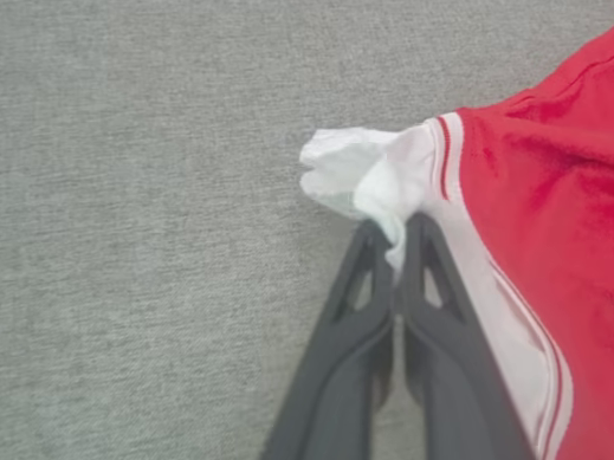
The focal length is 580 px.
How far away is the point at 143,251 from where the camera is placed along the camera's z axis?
0.721 feet

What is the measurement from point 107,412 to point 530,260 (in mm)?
155

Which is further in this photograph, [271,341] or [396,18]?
[396,18]

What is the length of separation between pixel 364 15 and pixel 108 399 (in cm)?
19.1

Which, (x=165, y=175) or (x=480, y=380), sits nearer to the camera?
(x=480, y=380)

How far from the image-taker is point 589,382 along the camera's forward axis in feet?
0.648

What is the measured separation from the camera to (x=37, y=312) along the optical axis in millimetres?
211

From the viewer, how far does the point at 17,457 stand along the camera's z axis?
0.641ft

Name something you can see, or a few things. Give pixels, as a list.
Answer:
- white sleeve [354,169]

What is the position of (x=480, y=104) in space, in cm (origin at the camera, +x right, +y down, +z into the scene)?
(7.7, -5.6, 24.9)

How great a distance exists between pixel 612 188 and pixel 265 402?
16.3cm

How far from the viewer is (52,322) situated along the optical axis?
0.687ft

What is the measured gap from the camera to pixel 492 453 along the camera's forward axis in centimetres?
6.0

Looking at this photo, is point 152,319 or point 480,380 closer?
point 480,380

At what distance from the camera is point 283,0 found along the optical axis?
0.272 meters

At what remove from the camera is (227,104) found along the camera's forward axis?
24.6 centimetres

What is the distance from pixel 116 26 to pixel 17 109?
0.175 ft

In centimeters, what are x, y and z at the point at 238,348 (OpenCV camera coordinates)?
(-2.2, 4.0, 20.8)
